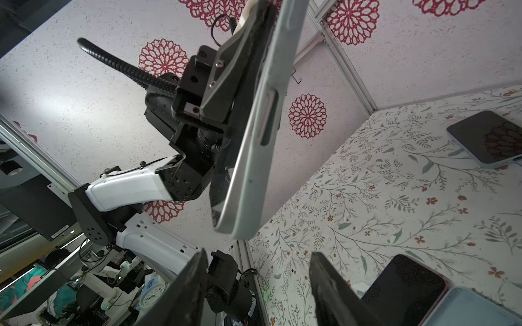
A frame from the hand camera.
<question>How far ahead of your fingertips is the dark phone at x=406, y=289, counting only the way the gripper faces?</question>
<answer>3.5 inches</answer>
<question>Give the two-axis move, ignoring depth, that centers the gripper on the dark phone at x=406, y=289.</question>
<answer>right: 8.3 inches, down: 7.3 inches</answer>
